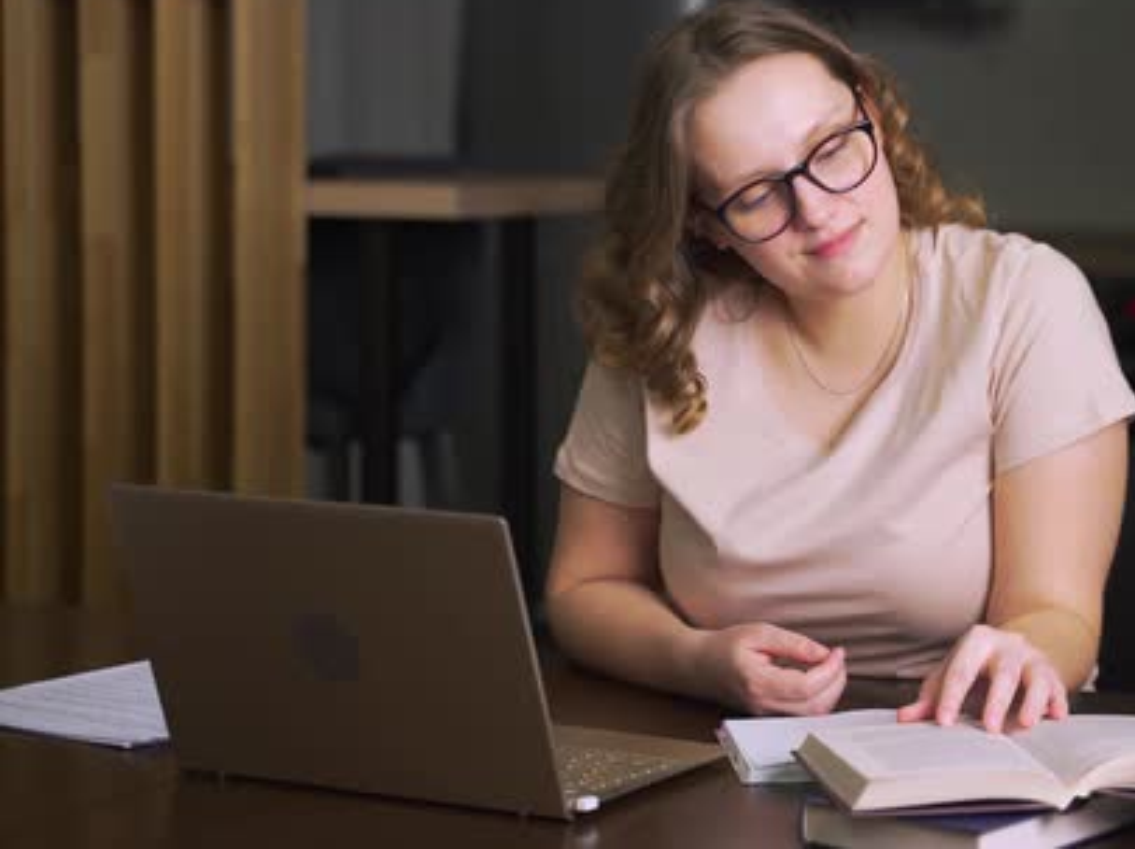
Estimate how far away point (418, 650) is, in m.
2.074
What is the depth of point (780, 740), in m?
2.163
